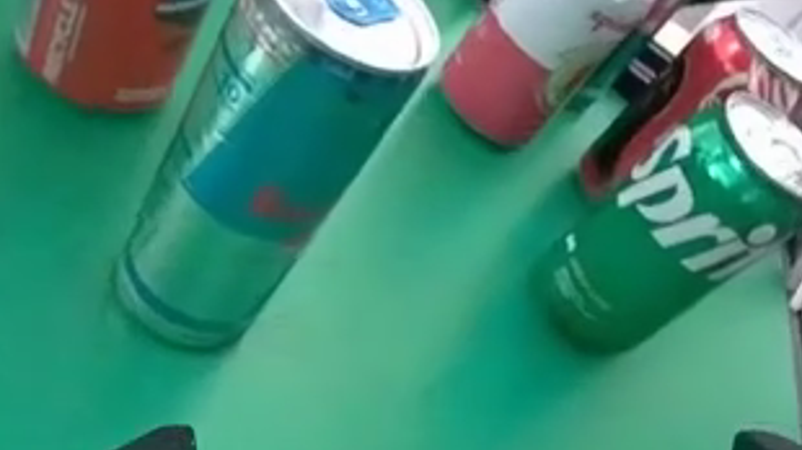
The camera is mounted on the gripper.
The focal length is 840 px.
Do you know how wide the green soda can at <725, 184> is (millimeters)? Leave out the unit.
60

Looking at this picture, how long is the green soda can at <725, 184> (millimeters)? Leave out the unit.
129

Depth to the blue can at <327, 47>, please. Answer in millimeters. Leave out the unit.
201

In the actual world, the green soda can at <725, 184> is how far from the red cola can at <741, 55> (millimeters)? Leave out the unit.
114

